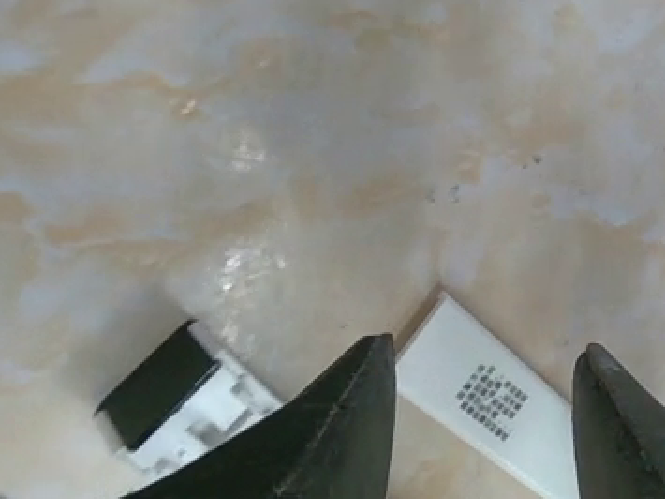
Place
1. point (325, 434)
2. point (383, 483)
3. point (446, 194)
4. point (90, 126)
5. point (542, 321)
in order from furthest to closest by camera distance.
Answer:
point (542, 321) > point (446, 194) > point (90, 126) > point (383, 483) > point (325, 434)

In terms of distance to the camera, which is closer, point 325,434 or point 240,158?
point 325,434

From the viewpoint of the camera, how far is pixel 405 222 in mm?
208

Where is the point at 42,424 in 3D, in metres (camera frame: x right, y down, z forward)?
(-0.060, 0.037, 0.183)

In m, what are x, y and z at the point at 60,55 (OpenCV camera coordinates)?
(-0.050, -0.037, 0.166)

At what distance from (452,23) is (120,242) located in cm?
9.3

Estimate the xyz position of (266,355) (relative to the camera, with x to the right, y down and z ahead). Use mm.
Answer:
(-15, 26, 201)

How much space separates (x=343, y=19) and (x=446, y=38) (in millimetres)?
28

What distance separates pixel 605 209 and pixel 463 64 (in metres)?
0.069

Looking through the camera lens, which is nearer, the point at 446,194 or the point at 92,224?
the point at 92,224

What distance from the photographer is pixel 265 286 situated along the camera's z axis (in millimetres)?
196

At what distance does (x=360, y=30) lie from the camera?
190mm

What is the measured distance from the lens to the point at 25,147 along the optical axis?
0.167 meters

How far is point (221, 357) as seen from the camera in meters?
0.172

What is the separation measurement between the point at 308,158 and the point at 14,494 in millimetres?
95

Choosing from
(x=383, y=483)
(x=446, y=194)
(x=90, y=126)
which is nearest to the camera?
(x=383, y=483)

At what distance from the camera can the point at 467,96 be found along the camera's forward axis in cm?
20.7

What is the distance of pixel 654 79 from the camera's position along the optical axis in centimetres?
23.3

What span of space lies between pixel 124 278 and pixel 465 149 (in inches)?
3.51

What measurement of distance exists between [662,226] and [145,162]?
163 mm

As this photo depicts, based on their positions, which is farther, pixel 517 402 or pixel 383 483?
pixel 517 402

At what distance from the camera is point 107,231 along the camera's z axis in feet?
0.584

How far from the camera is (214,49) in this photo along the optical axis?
0.582ft
